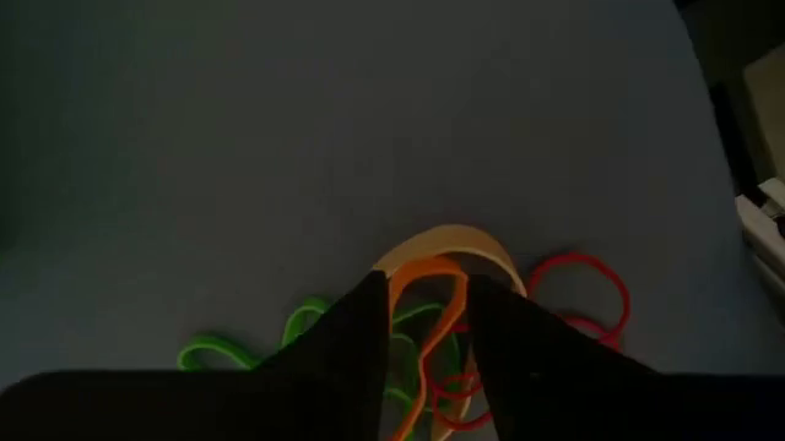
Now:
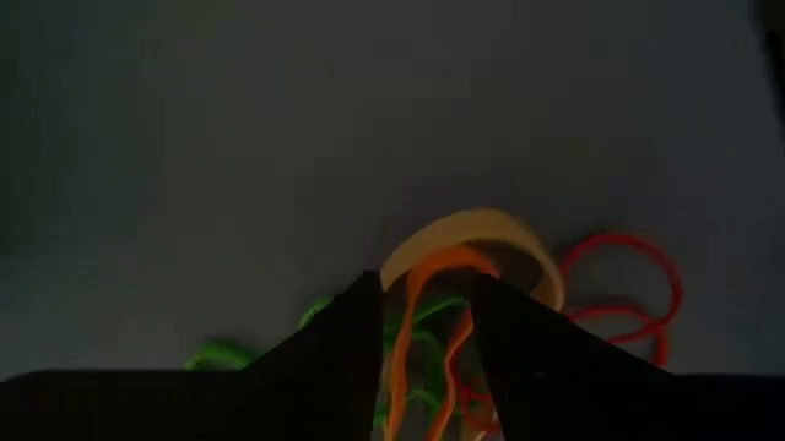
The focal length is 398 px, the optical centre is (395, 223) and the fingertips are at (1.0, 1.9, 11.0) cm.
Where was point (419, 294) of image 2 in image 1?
[397, 299]
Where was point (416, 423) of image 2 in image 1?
[389, 419]
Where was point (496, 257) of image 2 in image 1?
[466, 271]
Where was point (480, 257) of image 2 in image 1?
[455, 268]
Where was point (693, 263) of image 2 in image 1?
[643, 282]
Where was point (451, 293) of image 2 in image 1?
[427, 299]
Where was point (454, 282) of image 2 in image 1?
[428, 290]
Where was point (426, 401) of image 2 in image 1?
[400, 399]
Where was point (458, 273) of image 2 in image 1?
[434, 282]
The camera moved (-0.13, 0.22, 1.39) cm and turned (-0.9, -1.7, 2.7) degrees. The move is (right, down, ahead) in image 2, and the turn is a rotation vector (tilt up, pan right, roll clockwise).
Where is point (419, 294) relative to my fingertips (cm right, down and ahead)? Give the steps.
In image 1: (397, 299)
Lens distortion: small
Without the rotation = (397, 299) rotated by (0.9, 1.7, -2.7) degrees = (412, 292)
Shift in x = 412 - 419 = -7 px, too small to triangulate
Depth ~ 11.4 cm
Right of the camera = (x - centre x) * depth / focal length = (419 - 395) * 11.4 / 398 = 0.7 cm
Down from the camera = (y - centre y) * depth / focal length = (294 - 223) * 11.4 / 398 = 2.0 cm
From the fingertips = (right, down, depth) - fingertips = (0.7, 2.0, 11.4) - (1.0, 1.9, 11.0) = (-0.3, 0.1, 0.4) cm
Would closing now pinch that exact spot? yes
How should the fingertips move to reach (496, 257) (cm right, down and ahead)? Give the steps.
In image 1: (466, 271)
Lens distortion: small
Without the rotation = (466, 271) rotated by (0.9, 1.7, -2.7) degrees = (480, 261)
Shift in x = 480 - 496 = -16 px
Pixels from centre = 480 - 395 = 85 px
Depth = (focal length * move right - pixels from centre * move ahead) / shift = (398 * (-0.13) - 85 * 1.39) / (-16) = (-51.74 - 118.15) / (-16) = -169.89 / (-16) = 10.6 cm
Right of the camera = (x - centre x) * depth / focal length = (496 - 395) * 10.6 / 398 = 2.7 cm
Down from the camera = (y - centre y) * depth / focal length = (257 - 223) * 10.6 / 398 = 0.9 cm
From the fingertips = (right, down, depth) - fingertips = (2.7, 0.9, 10.6) - (1.0, 1.9, 11.0) = (1.7, -1.0, -0.4) cm
Would closing now pinch that exact spot? maybe
